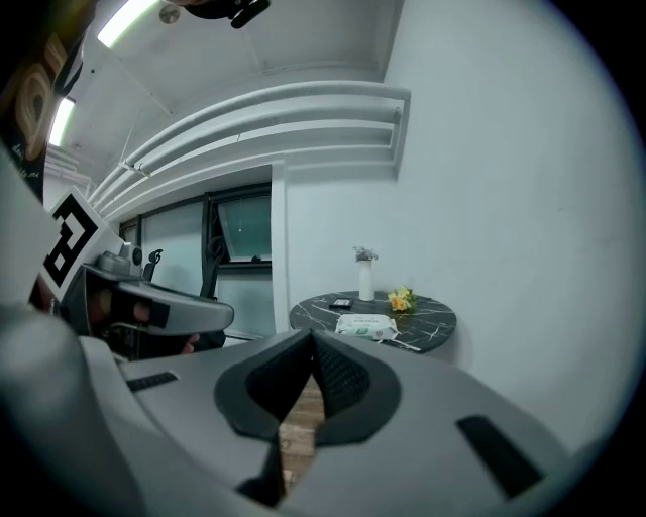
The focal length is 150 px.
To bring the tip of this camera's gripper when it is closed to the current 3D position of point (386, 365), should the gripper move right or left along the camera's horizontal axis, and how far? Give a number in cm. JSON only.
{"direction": "right", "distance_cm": 4.0}

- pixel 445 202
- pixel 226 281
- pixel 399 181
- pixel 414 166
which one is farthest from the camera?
pixel 226 281

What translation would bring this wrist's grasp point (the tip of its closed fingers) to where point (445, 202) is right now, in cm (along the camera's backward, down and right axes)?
(-49.4, -32.9, 65.8)

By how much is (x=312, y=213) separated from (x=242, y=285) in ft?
3.442

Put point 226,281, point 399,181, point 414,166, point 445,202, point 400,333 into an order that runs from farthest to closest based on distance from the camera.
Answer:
point 226,281
point 399,181
point 414,166
point 445,202
point 400,333

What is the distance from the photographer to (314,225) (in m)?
1.162

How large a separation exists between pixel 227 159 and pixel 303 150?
2.458ft

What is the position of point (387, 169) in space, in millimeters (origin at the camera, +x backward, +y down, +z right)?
(-1124, -758, 611)

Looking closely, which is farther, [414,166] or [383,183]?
[383,183]

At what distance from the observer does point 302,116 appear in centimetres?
87.5

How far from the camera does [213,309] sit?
0.370 ft

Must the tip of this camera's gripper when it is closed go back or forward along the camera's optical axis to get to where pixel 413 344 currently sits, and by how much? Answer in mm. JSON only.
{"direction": "forward", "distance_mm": 257}

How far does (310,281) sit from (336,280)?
20.2cm

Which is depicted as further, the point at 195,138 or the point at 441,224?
the point at 195,138

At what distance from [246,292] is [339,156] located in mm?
1598

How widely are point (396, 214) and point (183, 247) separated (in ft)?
7.740

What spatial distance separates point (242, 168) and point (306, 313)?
1.304m

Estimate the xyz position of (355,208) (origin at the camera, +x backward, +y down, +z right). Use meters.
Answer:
(-1.142, -0.386, 0.314)

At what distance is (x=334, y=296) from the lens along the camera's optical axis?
3.293ft

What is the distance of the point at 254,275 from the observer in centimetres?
150.0

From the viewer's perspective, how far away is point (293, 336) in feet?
0.323

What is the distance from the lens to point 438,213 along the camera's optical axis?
67.0 cm

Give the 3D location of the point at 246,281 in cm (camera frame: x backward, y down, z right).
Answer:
(-151.0, 25.1, -72.8)

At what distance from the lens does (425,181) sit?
2.424ft

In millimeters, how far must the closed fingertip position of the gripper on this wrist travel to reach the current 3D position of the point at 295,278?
1079

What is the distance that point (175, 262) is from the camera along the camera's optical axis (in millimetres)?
1556
